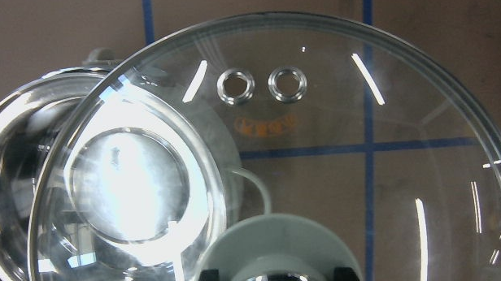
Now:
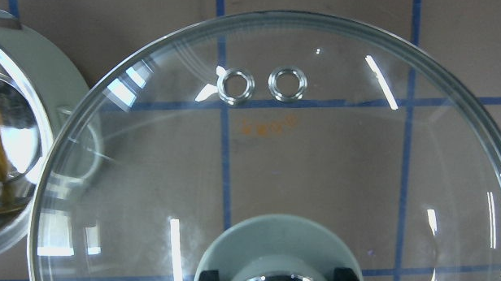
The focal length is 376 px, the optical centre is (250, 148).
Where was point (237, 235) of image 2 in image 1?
moved
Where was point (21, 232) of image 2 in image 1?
out of view
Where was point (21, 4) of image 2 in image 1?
hidden
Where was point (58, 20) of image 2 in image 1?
hidden
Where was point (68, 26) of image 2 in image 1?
hidden
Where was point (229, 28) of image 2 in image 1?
moved
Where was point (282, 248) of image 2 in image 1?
moved
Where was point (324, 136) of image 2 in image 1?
out of view
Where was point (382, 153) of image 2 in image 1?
out of view
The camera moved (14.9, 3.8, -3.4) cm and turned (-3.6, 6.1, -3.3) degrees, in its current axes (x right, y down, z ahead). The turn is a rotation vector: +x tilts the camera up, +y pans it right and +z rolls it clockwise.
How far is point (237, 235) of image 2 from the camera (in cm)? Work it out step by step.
In image 1: it moved, so can't triangulate
Estimated depth ≈ 15.9 cm
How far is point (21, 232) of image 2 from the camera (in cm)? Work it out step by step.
In image 1: out of view, so can't triangulate
Estimated depth ≈ 40.3 cm
